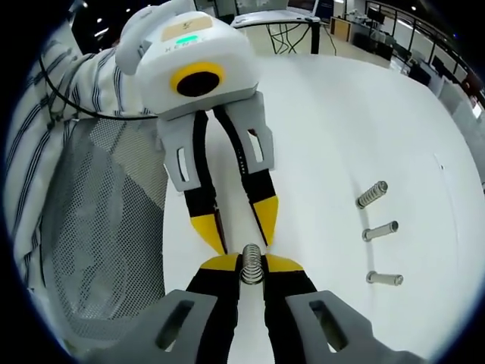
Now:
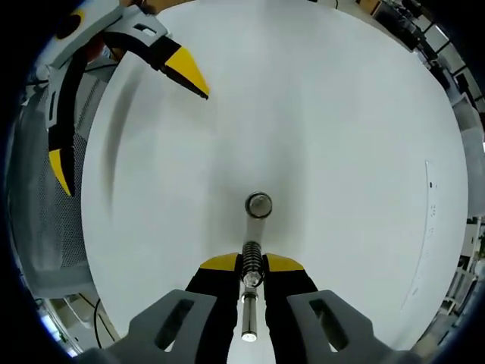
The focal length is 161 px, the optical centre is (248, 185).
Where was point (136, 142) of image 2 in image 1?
hidden
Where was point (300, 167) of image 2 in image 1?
[374, 178]
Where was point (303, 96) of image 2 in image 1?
[359, 136]
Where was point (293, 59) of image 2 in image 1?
[342, 112]
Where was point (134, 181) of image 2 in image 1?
hidden
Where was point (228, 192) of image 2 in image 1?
[346, 201]
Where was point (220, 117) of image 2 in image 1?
[322, 155]
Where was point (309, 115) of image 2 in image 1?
[367, 147]
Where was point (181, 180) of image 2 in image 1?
[313, 200]
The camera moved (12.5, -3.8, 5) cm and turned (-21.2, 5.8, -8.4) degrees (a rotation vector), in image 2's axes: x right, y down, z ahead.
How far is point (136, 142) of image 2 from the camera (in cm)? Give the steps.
In image 1: hidden, so can't triangulate
Depth by eye: about 14.4 cm
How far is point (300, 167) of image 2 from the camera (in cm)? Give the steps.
In image 1: (374, 178)
Lens distortion: too large to triangulate
Depth by eye: about 14.1 cm
